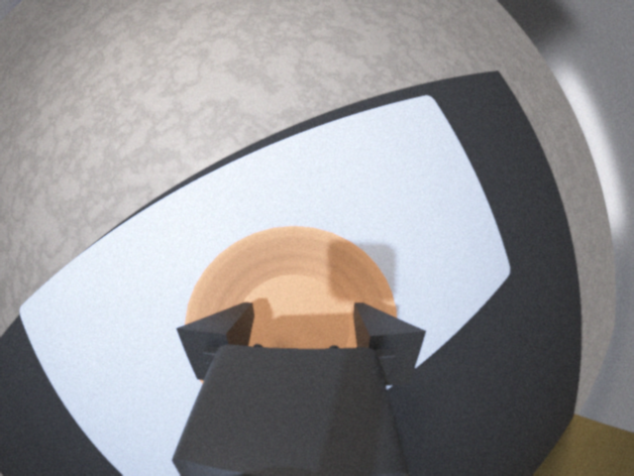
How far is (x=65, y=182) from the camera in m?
0.630

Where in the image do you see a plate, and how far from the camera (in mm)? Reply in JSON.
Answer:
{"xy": [293, 287], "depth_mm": 200}

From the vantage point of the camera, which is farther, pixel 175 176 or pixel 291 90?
pixel 291 90

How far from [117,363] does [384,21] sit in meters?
1.772

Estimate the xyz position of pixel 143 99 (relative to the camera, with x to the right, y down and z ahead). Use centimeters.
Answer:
(-71.1, -56.5, 73.3)

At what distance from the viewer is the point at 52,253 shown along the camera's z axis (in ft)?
1.960

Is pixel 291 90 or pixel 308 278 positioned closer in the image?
pixel 308 278

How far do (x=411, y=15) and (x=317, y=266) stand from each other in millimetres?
1904

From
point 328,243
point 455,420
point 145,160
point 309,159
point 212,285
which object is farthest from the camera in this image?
point 145,160

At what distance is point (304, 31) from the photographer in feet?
3.018

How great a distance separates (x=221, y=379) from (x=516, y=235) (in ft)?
1.283

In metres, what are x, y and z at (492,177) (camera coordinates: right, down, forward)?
(0.244, -0.085, 0.279)

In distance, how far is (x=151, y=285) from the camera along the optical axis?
17.6 centimetres

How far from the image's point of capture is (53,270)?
1.947 feet

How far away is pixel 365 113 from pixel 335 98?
813mm

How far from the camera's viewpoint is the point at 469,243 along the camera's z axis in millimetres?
252

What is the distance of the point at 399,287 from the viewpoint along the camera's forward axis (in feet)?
0.743

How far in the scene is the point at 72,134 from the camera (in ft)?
2.103
